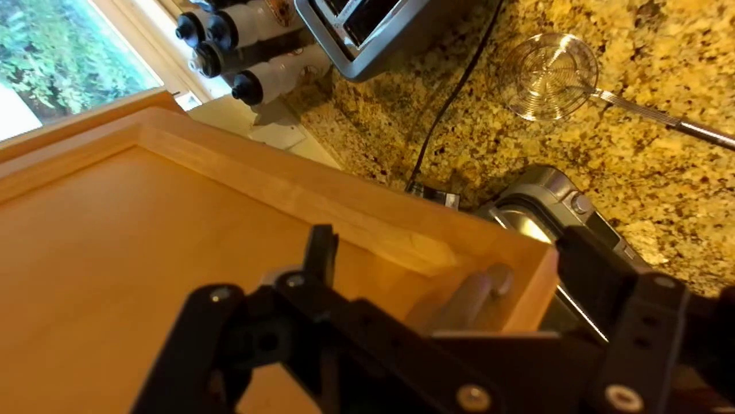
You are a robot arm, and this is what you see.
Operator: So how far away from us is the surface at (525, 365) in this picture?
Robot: 87 millimeters
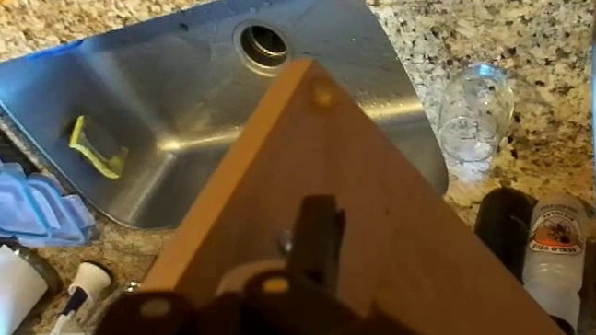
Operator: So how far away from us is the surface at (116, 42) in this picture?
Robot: 1407 millimeters
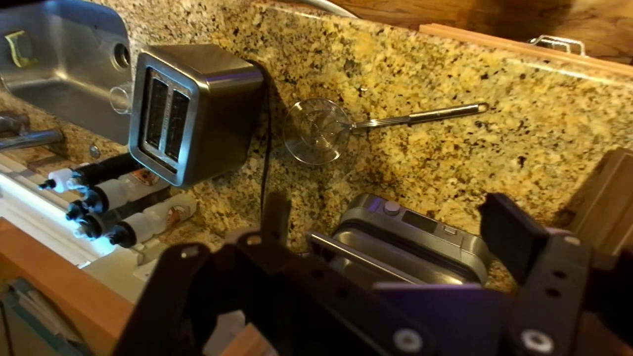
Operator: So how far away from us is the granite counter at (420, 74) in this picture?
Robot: 666 millimeters
